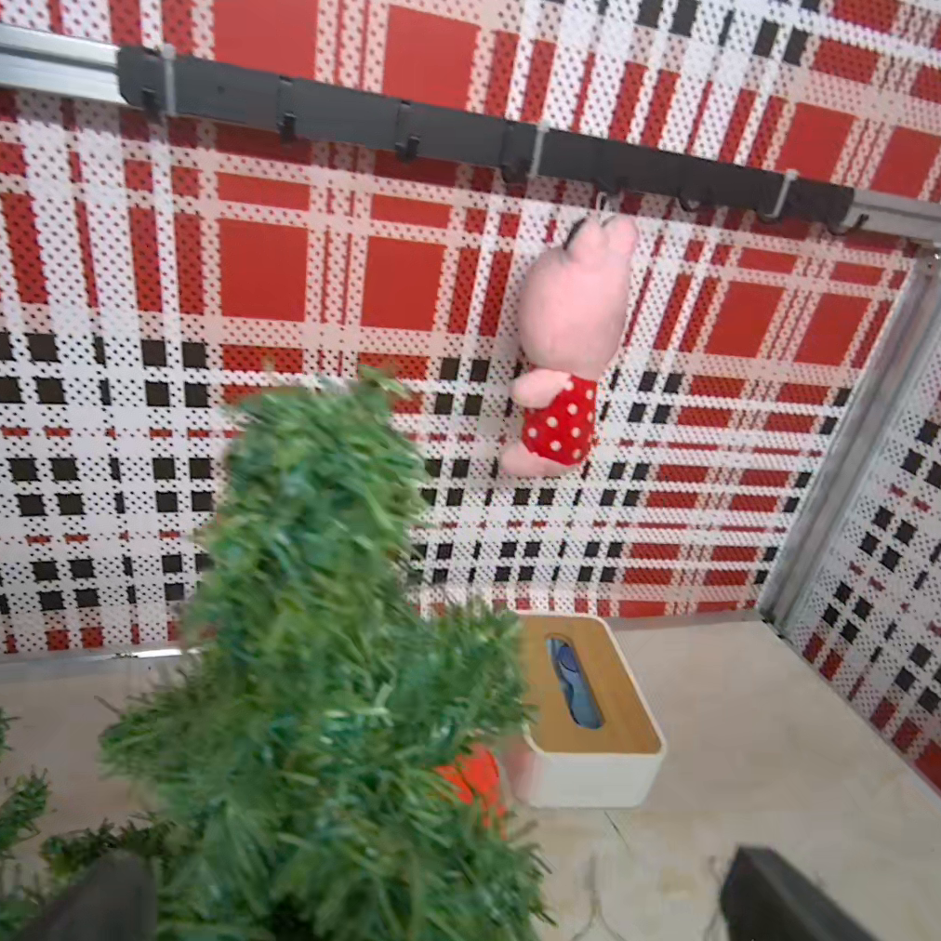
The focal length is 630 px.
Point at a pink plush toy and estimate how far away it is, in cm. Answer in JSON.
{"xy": [576, 282], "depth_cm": 47.8}
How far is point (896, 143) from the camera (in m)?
0.587
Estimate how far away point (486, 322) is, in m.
0.580
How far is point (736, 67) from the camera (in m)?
0.514
